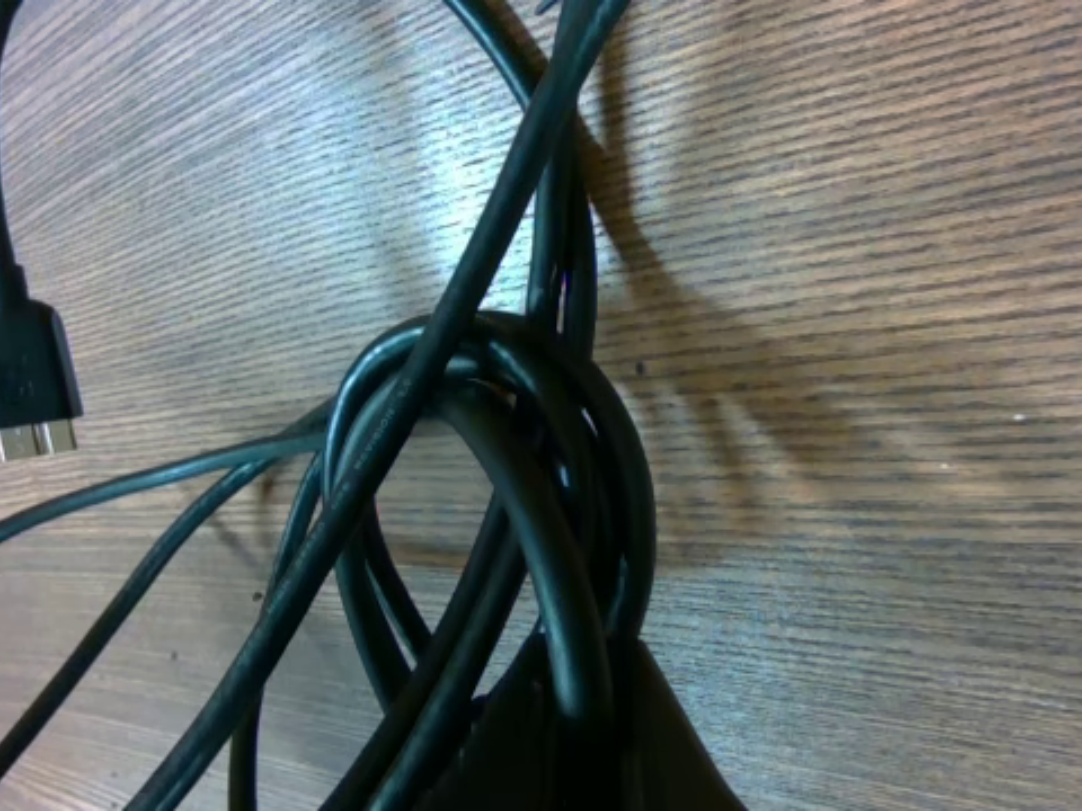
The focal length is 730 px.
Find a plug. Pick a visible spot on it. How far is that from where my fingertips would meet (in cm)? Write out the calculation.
Where the fingertips would meet: pixel (588, 672), depth ≈ 9.5 cm
Plug: pixel (19, 370), depth ≈ 12.8 cm
Forward = object depth - fingertip depth = 12.8 - 9.5 = 3.3 cm
Right of the fingertips ≈ -10.0 cm
Down from the fingertips ≈ -4.1 cm
Distance = sqrt(forward^2 + right^2 + down^2) = sqrt(3.3^2 + (-10.0)^2 + (-4.1)^2) = 11.3 cm
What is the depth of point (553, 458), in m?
0.107
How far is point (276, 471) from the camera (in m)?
0.198
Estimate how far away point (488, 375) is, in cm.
11.3
